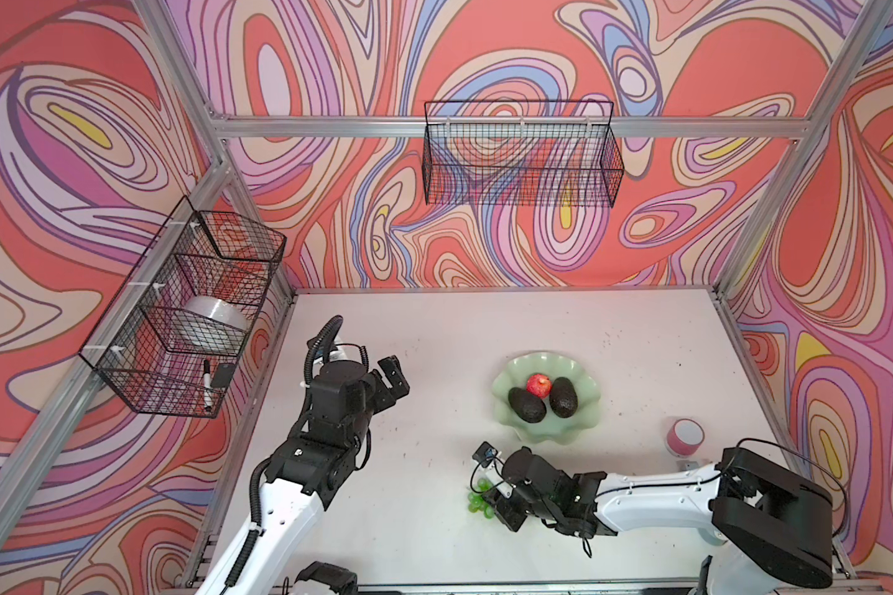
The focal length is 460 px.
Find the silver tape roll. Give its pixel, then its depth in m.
(229, 318), 0.748 m
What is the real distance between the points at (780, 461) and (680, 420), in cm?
22.3
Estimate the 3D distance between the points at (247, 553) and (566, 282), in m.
1.011
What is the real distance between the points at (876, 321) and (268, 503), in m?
0.971
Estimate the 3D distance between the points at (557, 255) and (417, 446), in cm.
60.9
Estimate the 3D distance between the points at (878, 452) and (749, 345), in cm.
44.0
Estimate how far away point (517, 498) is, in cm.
74.3
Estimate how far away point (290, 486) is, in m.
0.506
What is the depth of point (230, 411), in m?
0.996
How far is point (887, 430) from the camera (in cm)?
76.0
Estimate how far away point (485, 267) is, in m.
1.234
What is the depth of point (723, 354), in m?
1.118
